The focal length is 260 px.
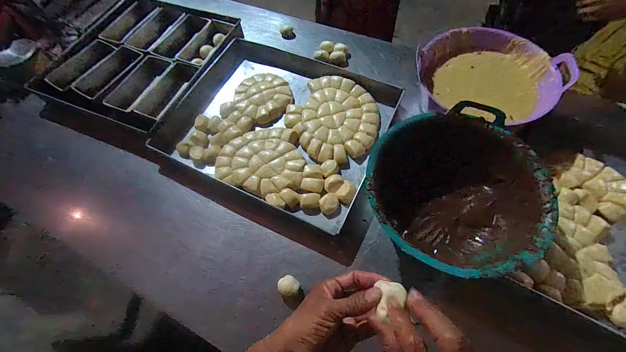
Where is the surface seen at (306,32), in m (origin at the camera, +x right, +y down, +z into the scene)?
(-0.020, -0.471, 0.866)

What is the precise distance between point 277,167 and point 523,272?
0.515 m

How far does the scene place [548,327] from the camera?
453 millimetres

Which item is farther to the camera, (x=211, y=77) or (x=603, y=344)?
(x=211, y=77)

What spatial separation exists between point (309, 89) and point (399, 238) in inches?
18.68

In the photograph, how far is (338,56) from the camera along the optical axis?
0.760m

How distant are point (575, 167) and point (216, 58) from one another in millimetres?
901

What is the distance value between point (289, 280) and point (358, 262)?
0.142 meters

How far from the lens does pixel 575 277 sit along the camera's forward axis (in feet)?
1.525

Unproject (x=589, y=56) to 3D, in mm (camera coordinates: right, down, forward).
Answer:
(848, -367, 809)

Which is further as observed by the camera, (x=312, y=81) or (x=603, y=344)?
(x=312, y=81)

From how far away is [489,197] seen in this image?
52.7cm

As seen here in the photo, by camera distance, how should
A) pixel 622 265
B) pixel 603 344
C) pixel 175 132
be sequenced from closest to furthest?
pixel 603 344 < pixel 622 265 < pixel 175 132

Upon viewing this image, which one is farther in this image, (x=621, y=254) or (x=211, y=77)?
(x=211, y=77)

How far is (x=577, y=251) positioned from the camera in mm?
481

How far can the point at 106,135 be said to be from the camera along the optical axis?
93.4 cm

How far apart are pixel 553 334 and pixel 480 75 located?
0.530 meters

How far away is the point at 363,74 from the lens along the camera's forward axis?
750 millimetres

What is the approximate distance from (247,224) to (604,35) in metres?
1.161

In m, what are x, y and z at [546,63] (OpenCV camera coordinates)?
(0.517, -0.250, 0.586)

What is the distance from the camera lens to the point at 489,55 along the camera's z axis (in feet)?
2.090

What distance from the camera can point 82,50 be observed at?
79.9cm

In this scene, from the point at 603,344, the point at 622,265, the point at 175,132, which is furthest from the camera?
the point at 175,132
